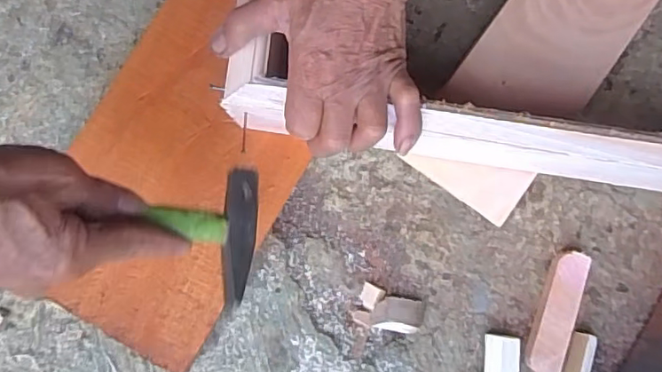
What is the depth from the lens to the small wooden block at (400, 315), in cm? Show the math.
Edges: (371, 315), (423, 315)
Physical size across the line of sight ≈ 4.7 cm
Size in the image = 423 - 371 = 52 px
Focal length ≈ 550 px
Depth = focal length * physical size / size in the image = 550 * 4.7 / 52 = 49.7 cm
